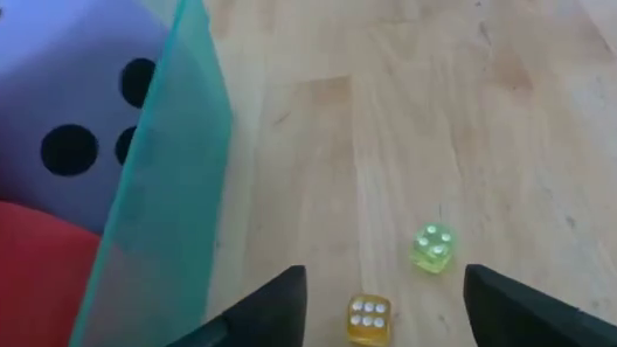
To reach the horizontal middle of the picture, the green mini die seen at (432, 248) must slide left.
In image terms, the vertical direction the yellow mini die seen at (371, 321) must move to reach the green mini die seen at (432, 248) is up.
